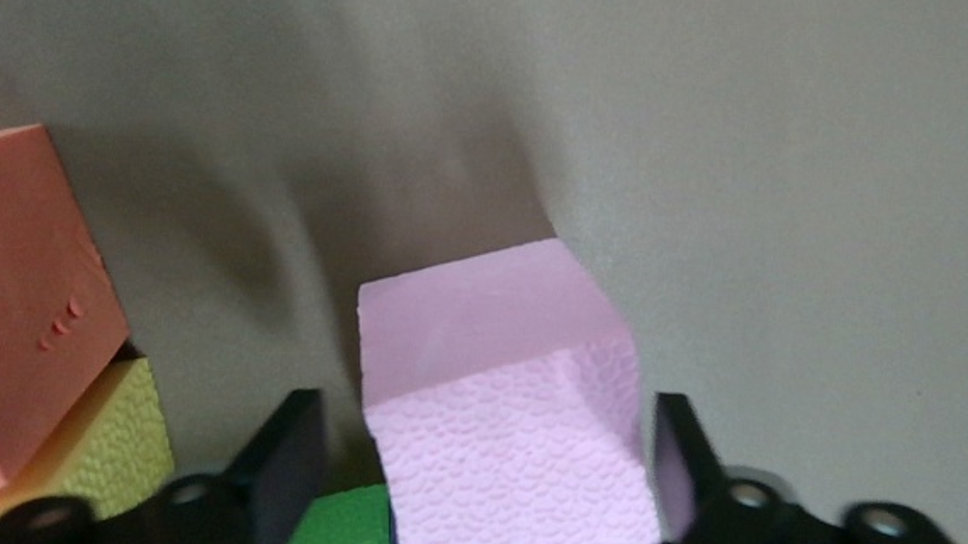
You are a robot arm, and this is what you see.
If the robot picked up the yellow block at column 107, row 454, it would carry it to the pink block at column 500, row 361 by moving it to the right in the frame.
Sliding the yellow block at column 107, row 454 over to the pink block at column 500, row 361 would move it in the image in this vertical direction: up.
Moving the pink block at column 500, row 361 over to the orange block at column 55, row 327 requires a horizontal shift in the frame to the left.
